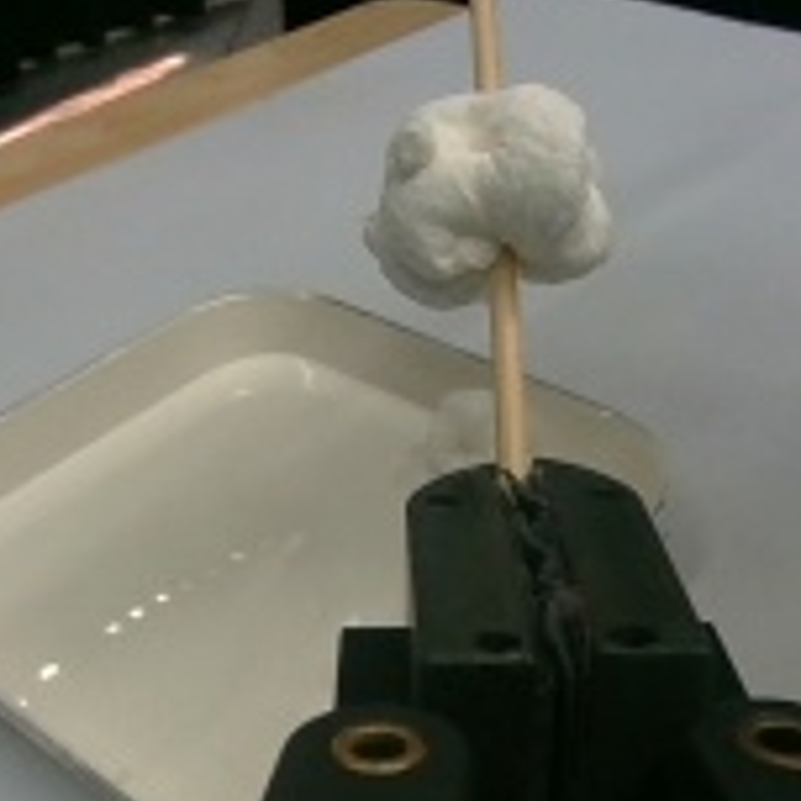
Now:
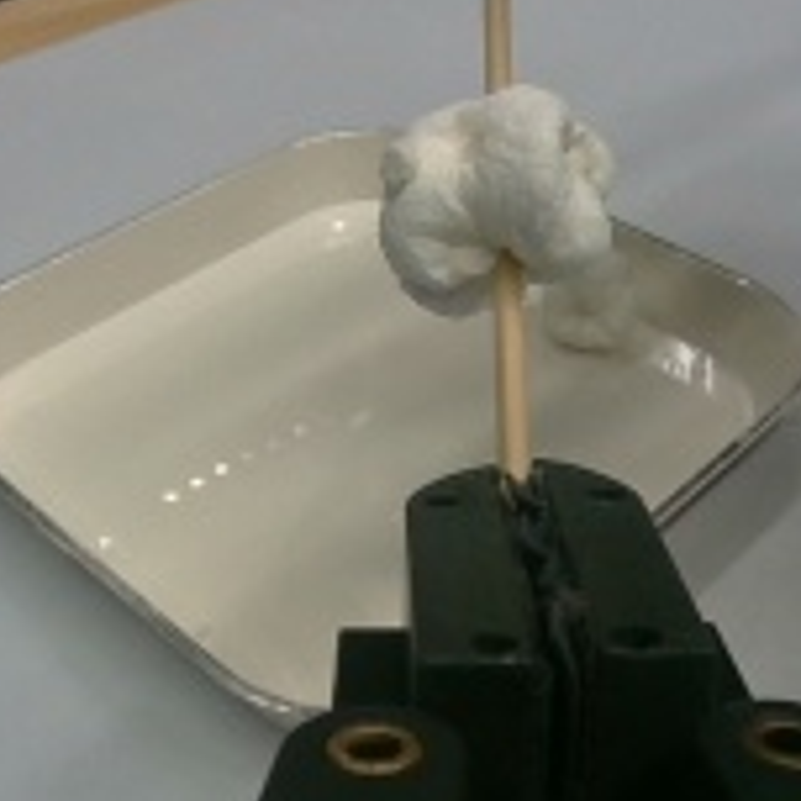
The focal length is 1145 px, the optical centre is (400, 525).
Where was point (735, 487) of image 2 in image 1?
hidden
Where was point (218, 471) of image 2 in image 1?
[135, 622]
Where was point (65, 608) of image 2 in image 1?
out of view
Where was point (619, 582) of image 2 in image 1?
on the gripper
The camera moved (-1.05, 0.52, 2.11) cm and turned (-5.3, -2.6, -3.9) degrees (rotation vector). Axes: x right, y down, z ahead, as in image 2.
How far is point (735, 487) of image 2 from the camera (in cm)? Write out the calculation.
Same point in image 1: hidden, so can't triangulate
Depth by eye ≈ 23.4 cm
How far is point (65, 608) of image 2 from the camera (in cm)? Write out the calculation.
Same point in image 1: out of view, so can't triangulate
Depth by eye ≈ 21.4 cm
